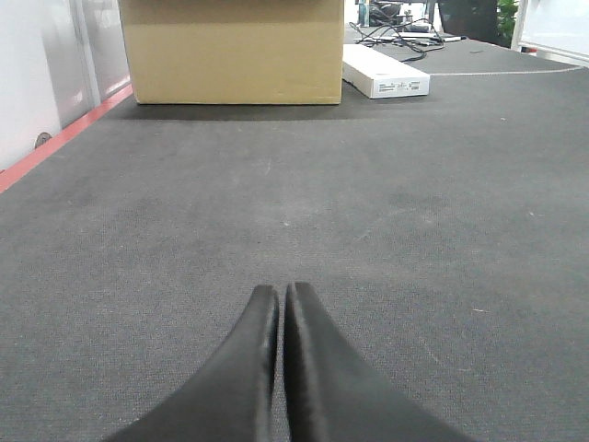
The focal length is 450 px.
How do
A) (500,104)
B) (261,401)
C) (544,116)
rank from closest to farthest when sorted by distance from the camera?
(261,401) < (544,116) < (500,104)

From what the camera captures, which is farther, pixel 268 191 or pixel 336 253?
pixel 268 191

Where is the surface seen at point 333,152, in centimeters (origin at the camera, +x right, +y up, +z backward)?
(7.5, 7.7, -70.8)

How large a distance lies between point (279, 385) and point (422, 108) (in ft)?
2.52

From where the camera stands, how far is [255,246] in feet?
1.49

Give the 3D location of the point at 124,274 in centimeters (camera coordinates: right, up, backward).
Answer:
(-14.5, -6.6, -41.4)

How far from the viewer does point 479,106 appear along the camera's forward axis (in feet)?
3.12

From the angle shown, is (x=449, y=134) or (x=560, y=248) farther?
(x=449, y=134)

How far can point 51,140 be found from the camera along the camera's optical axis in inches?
31.12

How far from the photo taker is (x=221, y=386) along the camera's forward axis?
72mm

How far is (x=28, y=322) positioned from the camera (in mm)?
358

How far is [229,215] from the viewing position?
51.9cm

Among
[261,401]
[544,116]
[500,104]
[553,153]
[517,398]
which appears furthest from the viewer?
[500,104]

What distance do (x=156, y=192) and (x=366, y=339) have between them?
1.140 ft

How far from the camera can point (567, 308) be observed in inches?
14.35

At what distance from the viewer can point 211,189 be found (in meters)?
0.59

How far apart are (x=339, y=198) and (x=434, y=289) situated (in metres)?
0.19

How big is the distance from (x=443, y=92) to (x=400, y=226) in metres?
0.69

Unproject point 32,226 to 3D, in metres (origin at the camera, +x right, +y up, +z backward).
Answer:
(-0.275, -0.027, -0.500)

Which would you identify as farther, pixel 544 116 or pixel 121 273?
pixel 544 116

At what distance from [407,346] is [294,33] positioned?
0.73 metres

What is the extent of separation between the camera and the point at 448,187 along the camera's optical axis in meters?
0.58

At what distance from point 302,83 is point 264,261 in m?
0.61
